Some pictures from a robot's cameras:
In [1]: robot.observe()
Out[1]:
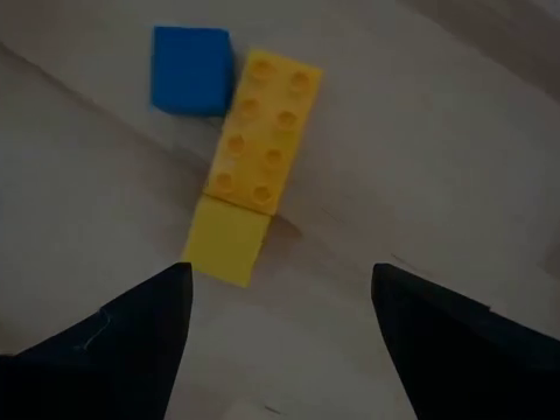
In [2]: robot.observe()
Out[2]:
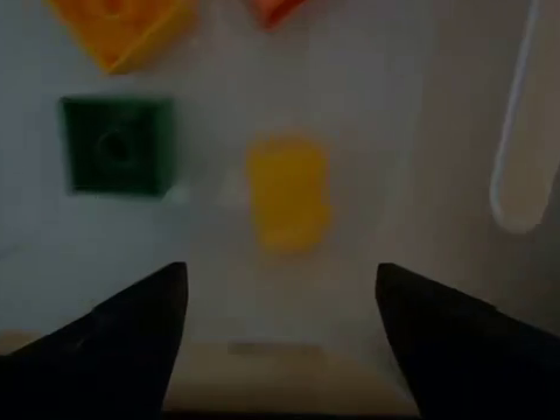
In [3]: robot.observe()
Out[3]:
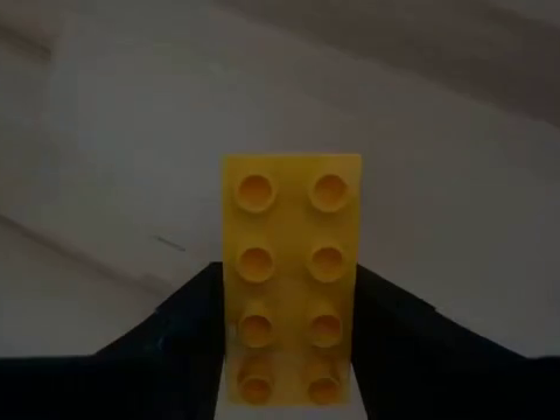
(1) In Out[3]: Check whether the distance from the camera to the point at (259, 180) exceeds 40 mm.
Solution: Yes.
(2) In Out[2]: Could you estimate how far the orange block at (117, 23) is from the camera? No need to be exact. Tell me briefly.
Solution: The camera is 115 mm from the orange block at (117, 23).
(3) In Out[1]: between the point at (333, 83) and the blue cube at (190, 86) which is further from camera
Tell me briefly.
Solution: The point at (333, 83), by depth.
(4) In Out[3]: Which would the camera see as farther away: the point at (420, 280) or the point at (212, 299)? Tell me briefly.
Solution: The more distant is the point at (420, 280).
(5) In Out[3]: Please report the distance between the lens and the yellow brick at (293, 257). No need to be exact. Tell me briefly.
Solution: Around 86 mm.
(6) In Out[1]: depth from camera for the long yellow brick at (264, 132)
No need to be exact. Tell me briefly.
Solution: Approximately 158 mm.
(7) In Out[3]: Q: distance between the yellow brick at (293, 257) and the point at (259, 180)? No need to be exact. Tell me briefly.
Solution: The distance is about 19 mm.
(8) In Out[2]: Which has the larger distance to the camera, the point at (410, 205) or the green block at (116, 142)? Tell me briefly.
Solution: The point at (410, 205) sits farther back.
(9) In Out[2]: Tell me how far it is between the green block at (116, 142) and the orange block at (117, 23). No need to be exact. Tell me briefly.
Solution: It comes to 37 mm.
